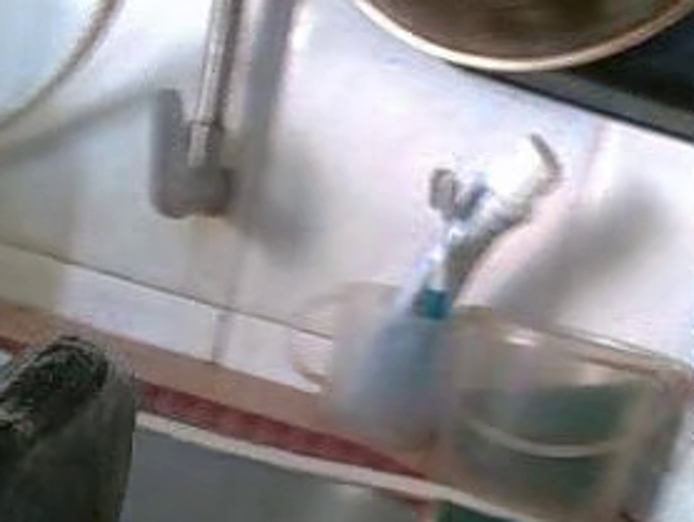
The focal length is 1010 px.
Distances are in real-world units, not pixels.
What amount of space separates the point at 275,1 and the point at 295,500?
285 millimetres

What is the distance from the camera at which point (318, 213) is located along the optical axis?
2.001ft

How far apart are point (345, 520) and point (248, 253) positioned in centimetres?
18.2

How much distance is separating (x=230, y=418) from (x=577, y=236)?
22.4 cm

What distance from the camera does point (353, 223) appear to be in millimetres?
606

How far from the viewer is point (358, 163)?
1.968 feet

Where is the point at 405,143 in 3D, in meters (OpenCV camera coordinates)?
(0.034, -0.067, 0.592)

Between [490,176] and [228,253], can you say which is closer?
[490,176]

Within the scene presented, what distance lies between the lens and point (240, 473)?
543mm

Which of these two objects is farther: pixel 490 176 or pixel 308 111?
pixel 308 111

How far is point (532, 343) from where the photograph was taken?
481 mm

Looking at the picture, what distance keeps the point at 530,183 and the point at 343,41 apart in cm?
15.6

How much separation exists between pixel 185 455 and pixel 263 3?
26.2 centimetres

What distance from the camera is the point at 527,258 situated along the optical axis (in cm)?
58.8

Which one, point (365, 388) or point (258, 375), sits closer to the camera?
point (365, 388)

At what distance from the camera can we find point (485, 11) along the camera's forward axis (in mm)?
511

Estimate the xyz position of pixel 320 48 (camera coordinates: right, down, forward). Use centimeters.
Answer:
(-1.5, -12.2, 59.5)

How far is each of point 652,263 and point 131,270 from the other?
318mm

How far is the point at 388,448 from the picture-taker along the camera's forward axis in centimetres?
55.5

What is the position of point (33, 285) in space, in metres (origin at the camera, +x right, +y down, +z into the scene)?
(-0.202, 0.017, 0.656)

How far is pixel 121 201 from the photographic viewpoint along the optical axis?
25.00 inches
